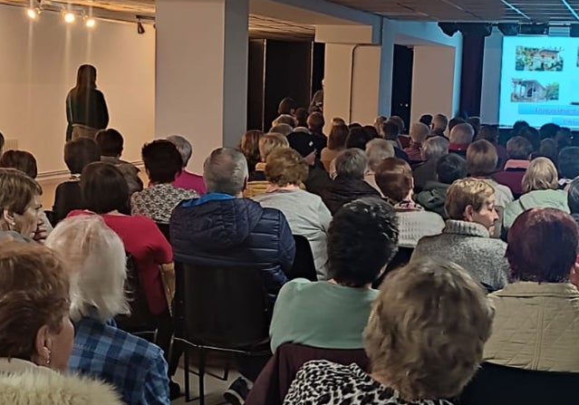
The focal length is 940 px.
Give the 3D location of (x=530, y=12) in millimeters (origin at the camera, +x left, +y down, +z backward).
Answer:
(-3007, -2387, -12171)

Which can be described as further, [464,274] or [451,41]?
[451,41]

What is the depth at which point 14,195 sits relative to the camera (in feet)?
11.3

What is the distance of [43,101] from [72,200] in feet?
27.8

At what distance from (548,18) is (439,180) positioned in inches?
329

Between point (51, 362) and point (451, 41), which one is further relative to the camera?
point (451, 41)

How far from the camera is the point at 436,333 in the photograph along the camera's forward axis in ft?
6.06

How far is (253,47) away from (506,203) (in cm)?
1449

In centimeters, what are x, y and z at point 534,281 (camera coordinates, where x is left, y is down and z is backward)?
(-71, 23, -281)

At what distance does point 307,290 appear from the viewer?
2.74 metres

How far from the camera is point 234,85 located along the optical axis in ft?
27.2

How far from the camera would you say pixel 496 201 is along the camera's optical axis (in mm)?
5504

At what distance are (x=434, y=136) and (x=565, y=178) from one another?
7.28ft

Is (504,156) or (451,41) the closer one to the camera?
(504,156)

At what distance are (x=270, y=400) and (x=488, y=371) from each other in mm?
582

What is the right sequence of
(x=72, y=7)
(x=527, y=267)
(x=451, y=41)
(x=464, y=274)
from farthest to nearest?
(x=451, y=41) > (x=72, y=7) > (x=527, y=267) > (x=464, y=274)

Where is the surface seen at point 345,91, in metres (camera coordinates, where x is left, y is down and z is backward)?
(-0.83, -1.68, -14.30)

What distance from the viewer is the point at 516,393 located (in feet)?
8.25

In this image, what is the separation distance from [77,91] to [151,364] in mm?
6557

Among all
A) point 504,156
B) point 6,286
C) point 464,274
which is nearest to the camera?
point 6,286

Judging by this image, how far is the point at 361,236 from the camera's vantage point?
2.80 m

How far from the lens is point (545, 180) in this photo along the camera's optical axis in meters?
5.23

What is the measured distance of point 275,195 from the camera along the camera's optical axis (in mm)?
4706
